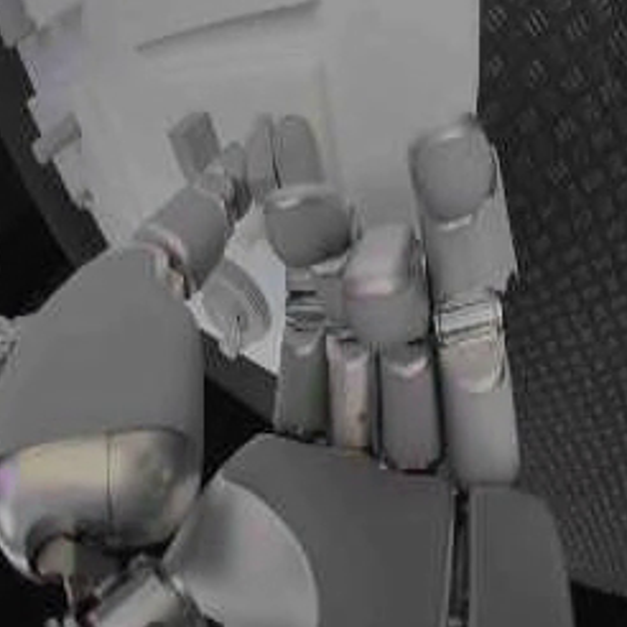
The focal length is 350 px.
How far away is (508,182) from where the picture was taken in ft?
0.343

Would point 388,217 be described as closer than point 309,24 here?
No

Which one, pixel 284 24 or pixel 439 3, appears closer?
pixel 439 3

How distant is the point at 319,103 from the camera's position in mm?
108

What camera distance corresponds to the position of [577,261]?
0.346 ft

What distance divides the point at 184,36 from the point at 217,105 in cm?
3.2

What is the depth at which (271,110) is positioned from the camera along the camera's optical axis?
0.386 ft

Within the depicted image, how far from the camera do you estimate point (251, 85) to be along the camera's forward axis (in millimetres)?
114

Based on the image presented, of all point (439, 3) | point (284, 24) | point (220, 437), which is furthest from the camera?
point (220, 437)

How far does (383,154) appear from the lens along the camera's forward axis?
0.380 ft

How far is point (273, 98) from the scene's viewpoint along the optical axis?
0.372 feet

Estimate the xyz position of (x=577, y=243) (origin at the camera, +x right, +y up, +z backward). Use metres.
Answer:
(0.093, 0.016, -0.102)

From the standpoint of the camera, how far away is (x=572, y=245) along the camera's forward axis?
104mm

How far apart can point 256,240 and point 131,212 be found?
0.133 m

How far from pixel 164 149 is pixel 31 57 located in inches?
7.40

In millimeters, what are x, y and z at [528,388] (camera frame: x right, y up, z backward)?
(106, -33, -155)

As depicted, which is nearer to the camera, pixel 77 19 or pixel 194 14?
pixel 194 14

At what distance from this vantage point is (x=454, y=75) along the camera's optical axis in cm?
8.7

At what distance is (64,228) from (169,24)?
0.521m

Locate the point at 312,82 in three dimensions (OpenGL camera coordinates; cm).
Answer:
(0.1, 6.1, -10.4)

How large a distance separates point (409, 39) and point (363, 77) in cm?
1.9

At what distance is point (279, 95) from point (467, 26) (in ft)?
0.217

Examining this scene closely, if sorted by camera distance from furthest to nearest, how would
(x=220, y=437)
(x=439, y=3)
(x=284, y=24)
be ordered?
(x=220, y=437)
(x=284, y=24)
(x=439, y=3)
